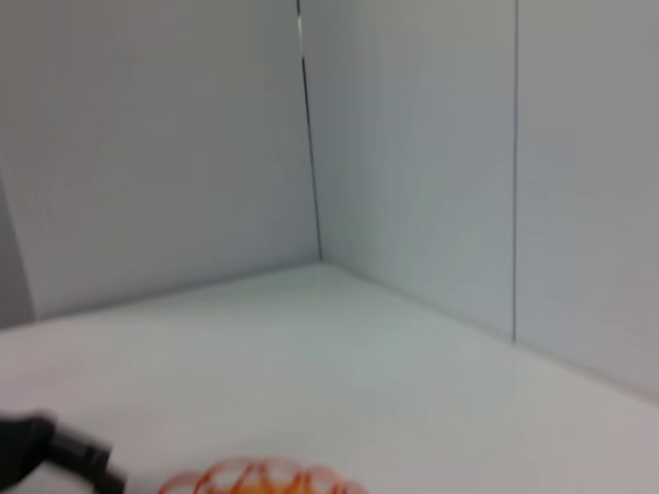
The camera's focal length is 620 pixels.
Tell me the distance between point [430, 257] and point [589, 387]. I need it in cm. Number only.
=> 24.0
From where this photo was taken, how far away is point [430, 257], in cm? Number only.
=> 70.8
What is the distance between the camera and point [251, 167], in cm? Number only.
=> 86.2
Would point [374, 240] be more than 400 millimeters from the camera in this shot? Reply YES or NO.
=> YES
